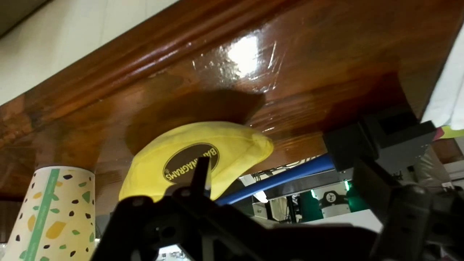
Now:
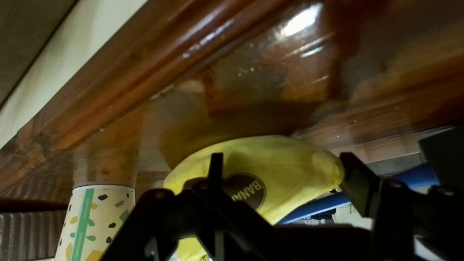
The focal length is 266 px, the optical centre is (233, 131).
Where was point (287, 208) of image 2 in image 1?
[234, 171]
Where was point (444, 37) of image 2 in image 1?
[322, 58]
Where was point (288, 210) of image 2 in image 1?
[235, 173]
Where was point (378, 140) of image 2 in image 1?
[298, 137]
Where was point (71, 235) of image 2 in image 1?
[34, 208]
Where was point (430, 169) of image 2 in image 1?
[329, 158]
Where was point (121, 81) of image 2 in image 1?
[129, 62]
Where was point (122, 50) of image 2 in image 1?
[134, 42]
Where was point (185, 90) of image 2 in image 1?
[174, 73]
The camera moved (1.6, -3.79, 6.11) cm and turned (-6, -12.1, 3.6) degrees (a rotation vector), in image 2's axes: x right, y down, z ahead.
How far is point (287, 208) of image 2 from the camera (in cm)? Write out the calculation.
Match in image 1: (234, 171)
Lens distortion: small
Without the rotation = (234, 171) rotated by (6, 12.1, -3.6) degrees = (292, 141)
Parallax in y = 141 - 208 = -67 px
Pixels from centre = 141 - 131 = 10 px
Depth = (focal length * move down - pixels from centre * move ahead) / parallax = (266 * (-3.79) - 10 * 6.11) / (-67) = (-1008.14 - 61.1) / (-67) = -1069.24 / (-67) = 16.0 cm
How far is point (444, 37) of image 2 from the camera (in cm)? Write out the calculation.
Match in image 1: (322, 58)
Lens distortion: small
Without the rotation = (322, 58) rotated by (6, 12.1, -3.6) degrees = (389, 9)
Parallax in x = 389 - 444 = -55 px
Pixels from centre = 389 - 233 = 156 px
Depth = (focal length * move right - pixels from centre * move ahead) / parallax = (266 * 1.6 - 156 * 6.11) / (-55) = (425.6 - 953.16) / (-55) = -527.56 / (-55) = 9.6 cm
